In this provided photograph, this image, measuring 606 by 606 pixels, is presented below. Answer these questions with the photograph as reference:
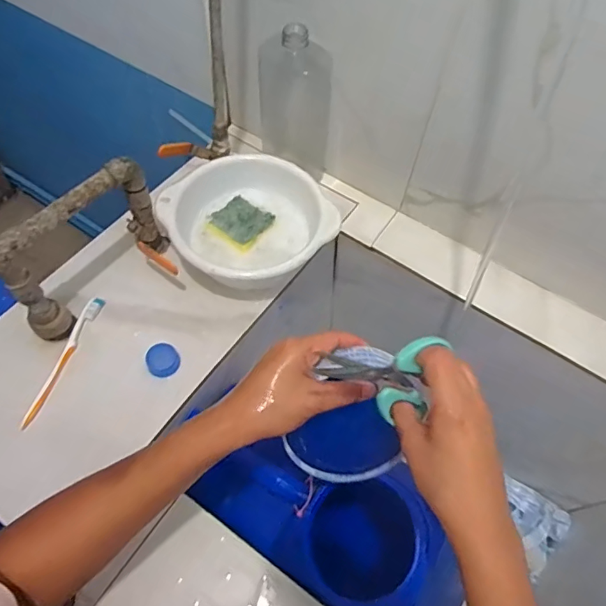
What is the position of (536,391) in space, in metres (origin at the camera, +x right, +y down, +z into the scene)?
(0.426, 0.162, 0.890)

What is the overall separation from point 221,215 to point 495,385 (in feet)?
1.990

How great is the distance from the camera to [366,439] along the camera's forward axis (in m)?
0.422

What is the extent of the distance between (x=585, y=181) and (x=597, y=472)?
1.722ft

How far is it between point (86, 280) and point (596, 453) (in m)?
0.846

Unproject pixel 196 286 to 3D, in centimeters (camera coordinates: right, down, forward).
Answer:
(-15.1, -2.3, 69.2)

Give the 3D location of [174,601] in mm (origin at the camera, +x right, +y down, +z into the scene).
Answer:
(-123, 286, 467)

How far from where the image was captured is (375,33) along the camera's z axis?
0.566m

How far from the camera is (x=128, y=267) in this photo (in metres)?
0.678

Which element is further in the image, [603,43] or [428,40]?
[428,40]

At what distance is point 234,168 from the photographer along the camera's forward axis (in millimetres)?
688

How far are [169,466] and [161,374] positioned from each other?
245mm

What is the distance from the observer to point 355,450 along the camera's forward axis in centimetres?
42.2

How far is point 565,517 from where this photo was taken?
0.846 meters

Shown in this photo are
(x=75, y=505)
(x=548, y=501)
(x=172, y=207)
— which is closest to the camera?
(x=75, y=505)

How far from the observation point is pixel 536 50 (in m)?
0.482

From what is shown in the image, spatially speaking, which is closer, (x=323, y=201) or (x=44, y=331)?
(x=44, y=331)

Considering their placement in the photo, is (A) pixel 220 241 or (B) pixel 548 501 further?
(B) pixel 548 501

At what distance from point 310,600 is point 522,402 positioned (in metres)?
0.596

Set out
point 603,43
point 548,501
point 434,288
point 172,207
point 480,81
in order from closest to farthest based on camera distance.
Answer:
point 603,43, point 480,81, point 172,207, point 434,288, point 548,501

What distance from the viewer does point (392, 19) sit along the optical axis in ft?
1.798

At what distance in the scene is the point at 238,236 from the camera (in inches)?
26.17

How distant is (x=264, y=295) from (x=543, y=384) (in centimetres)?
55.9
